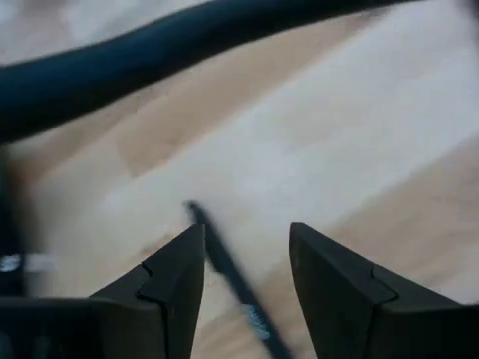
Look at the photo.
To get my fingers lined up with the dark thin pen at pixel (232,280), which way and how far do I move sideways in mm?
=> left by 3 mm
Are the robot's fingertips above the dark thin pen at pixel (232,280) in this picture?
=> yes
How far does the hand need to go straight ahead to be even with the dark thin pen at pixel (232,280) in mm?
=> 54 mm
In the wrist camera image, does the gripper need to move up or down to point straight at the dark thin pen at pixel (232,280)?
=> down
